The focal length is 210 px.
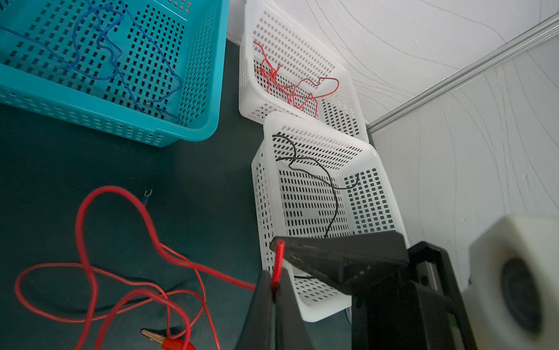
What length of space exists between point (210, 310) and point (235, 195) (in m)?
0.153

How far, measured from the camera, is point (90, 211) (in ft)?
0.732

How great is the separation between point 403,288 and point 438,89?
2.641 feet

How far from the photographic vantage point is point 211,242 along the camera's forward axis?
0.298 meters

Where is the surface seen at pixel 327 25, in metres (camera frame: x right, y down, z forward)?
(0.115, -0.338, 0.498)

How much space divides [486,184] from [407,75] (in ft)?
1.182

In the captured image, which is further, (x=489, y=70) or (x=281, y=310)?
(x=489, y=70)

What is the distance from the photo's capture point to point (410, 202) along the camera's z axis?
2.412ft

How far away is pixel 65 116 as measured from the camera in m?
0.215

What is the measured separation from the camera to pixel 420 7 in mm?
482

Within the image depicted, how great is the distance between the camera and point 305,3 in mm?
450

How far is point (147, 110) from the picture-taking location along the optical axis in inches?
11.66

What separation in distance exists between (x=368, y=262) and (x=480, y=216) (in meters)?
0.691

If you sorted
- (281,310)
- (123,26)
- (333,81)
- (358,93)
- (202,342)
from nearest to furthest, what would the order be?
(281,310), (202,342), (123,26), (333,81), (358,93)

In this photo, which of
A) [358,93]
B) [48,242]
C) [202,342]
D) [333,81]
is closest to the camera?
[48,242]

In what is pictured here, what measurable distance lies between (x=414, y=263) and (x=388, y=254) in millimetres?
30

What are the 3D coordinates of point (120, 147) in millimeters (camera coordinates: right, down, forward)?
(-209, -34, 262)

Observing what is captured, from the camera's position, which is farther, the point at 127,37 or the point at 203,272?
the point at 127,37

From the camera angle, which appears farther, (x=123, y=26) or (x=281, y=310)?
(x=123, y=26)

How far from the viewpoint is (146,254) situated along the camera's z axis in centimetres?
24.5

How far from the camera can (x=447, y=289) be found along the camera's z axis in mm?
118

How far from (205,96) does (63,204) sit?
0.619 feet

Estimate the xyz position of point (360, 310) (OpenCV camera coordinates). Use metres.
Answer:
(0.055, 0.087, 0.151)
